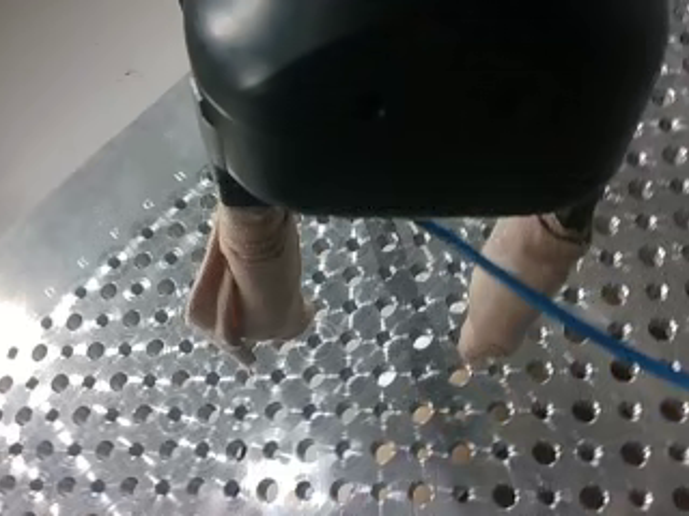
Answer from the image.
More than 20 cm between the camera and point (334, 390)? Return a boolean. true
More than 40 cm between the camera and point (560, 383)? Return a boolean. false
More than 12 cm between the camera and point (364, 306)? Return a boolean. true
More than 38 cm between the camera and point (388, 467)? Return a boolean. false
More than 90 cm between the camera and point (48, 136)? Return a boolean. true
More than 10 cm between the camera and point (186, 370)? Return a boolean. true
